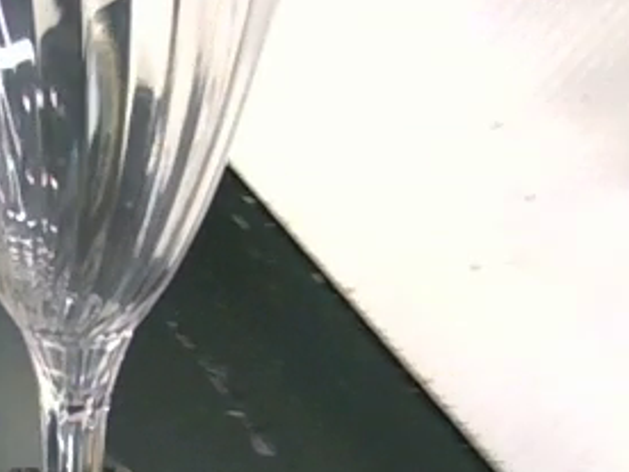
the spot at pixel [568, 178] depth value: 0.358 metres.
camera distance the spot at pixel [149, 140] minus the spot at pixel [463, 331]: -0.272 metres.
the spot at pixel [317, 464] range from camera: 0.387 metres.
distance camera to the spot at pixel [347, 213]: 0.391 metres.
